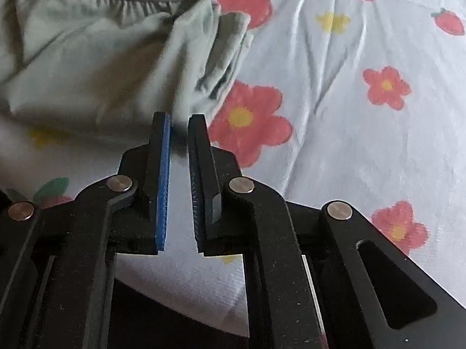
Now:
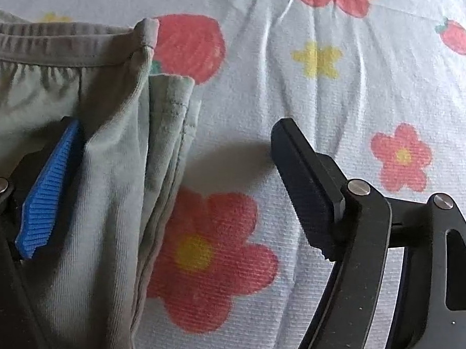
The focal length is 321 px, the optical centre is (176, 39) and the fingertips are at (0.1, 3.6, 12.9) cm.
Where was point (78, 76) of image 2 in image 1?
[168, 7]
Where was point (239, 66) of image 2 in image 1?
[280, 20]
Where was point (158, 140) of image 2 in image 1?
[228, 42]
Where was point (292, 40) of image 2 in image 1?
[317, 9]
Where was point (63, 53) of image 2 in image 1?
out of view
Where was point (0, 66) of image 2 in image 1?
[109, 2]
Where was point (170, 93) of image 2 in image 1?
[236, 19]
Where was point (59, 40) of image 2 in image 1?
out of view
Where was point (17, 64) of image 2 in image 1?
[123, 1]
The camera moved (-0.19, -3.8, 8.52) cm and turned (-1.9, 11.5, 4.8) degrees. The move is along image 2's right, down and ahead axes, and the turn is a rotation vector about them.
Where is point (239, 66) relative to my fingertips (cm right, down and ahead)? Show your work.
Match in image 1: (280, 20)
Lens distortion: small
With the camera's turn undone = (280, 20) rotated by (1.9, -11.5, -4.8) degrees = (210, 5)
Shift in y = 5 - 66 = -61 px
Pixels from centre = 5 - 39 = -34 px
Depth = (focal length * move down - pixels from centre * move ahead) / shift = (321 * (-3.8) - (-34) * 8.52) / (-61) = (-1219.8 - (-289.68)) / (-61) = -930.12 / (-61) = 15.2 cm
Right of the camera = (x - centre x) * depth / focal length = (239 - 176) * 15.2 / 321 = 3.0 cm
Down from the camera = (y - centre y) * depth / focal length = (66 - 39) * 15.2 / 321 = 1.3 cm
From the fingertips = (right, down, depth) - fingertips = (3.0, 1.3, 15.2) - (0.1, 3.6, 12.9) = (2.9, -2.3, 2.3) cm
Between the fingers? no
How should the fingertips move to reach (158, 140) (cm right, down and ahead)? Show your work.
Match in image 1: (228, 42)
Lens distortion: small
With the camera's turn undone = (228, 42) rotated by (1.9, -11.5, -4.8) degrees = (163, 30)
Shift in y = 30 - 140 = -110 px
Pixels from centre = 30 - 39 = -9 px
Depth = (focal length * move down - pixels from centre * move ahead) / shift = (321 * (-3.8) - (-9) * 8.52) / (-110) = (-1219.8 - (-76.68)) / (-110) = -1143.12 / (-110) = 10.4 cm
Right of the camera = (x - centre x) * depth / focal length = (158 - 176) * 10.4 / 321 = -0.6 cm
Down from the camera = (y - centre y) * depth / focal length = (140 - 39) * 10.4 / 321 = 3.3 cm
From the fingertips = (right, down, depth) - fingertips = (-0.6, 3.3, 10.4) - (0.1, 3.6, 12.9) = (-0.7, -0.3, -2.5) cm
Between the fingers? yes
